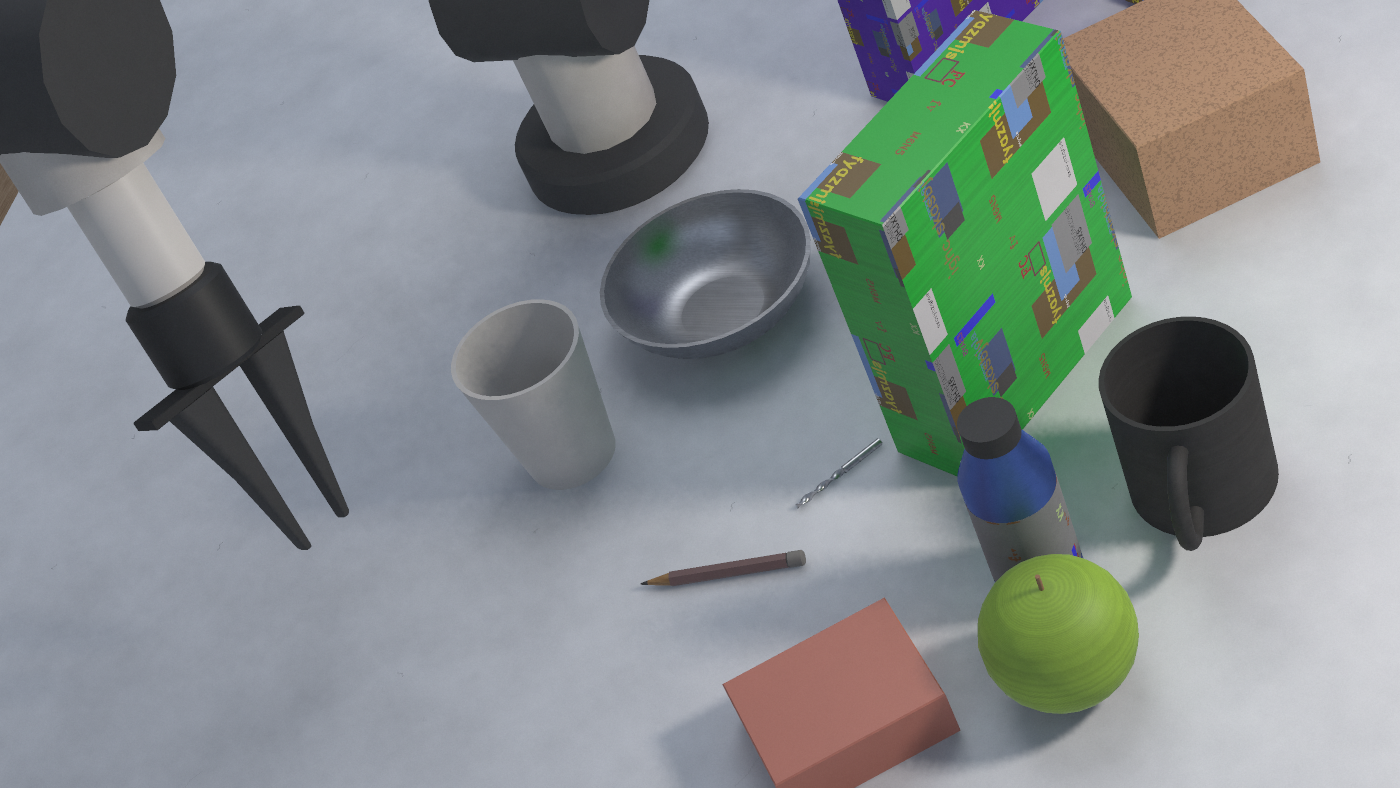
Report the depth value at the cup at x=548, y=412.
4.3 feet
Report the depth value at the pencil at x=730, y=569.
4.2 feet
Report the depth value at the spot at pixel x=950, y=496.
4.1 feet
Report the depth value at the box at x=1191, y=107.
4.3 feet
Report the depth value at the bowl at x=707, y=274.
4.8 feet
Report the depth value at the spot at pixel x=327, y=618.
4.4 feet
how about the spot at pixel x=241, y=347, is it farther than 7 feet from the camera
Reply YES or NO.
NO
